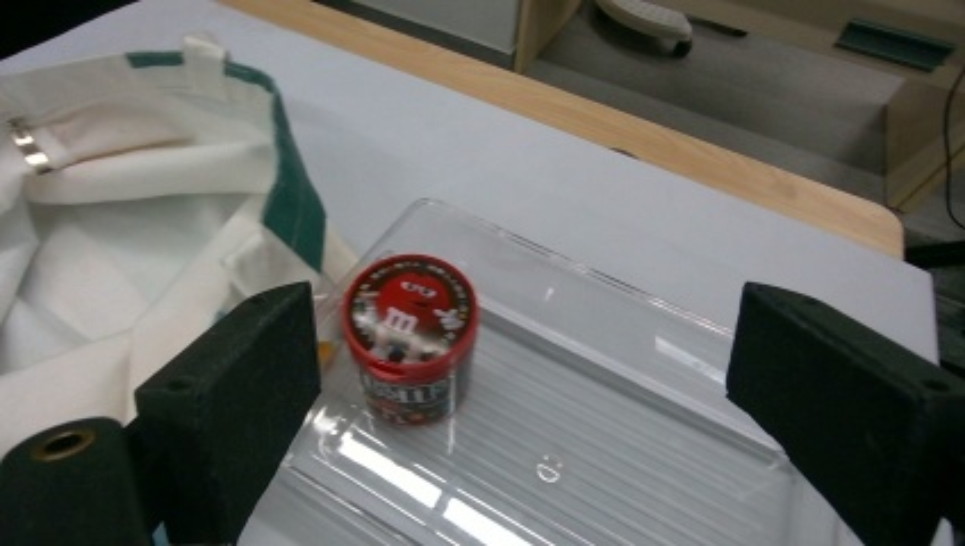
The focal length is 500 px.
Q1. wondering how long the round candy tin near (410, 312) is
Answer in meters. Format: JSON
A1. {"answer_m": 0.09}

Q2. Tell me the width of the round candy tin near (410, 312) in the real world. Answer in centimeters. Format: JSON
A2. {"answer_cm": 6}

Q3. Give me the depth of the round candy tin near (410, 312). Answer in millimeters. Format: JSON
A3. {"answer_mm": 228}

